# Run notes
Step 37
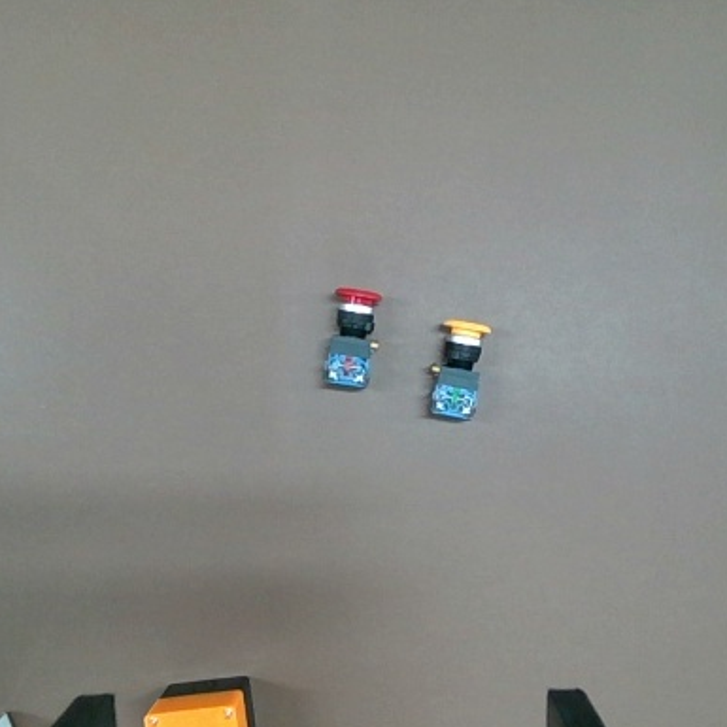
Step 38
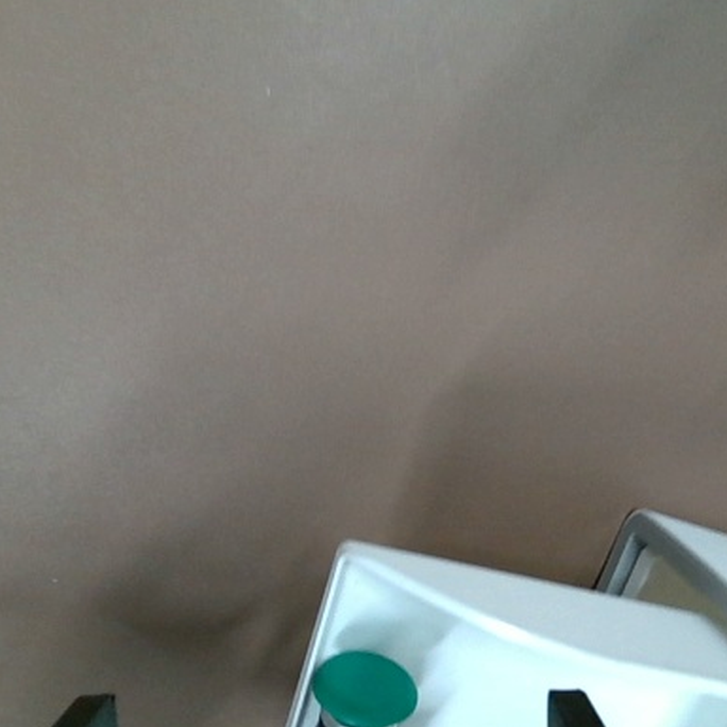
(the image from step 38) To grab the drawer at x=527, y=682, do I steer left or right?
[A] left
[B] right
[B]
